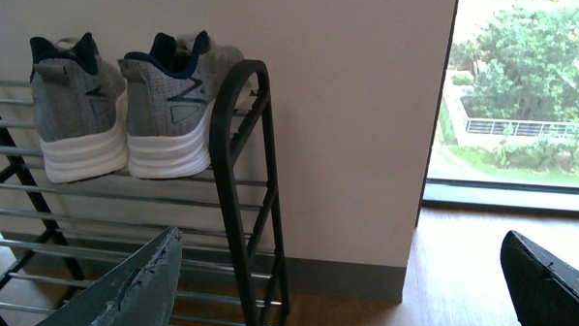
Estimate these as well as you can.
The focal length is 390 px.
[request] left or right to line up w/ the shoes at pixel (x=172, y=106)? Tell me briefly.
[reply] I'd say left.
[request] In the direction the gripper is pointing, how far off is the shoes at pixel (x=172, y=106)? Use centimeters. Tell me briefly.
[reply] 25.0 cm forward.
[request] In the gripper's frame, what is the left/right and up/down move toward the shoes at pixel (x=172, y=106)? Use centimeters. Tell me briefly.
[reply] You'd move 13.4 cm left and 6.9 cm down.
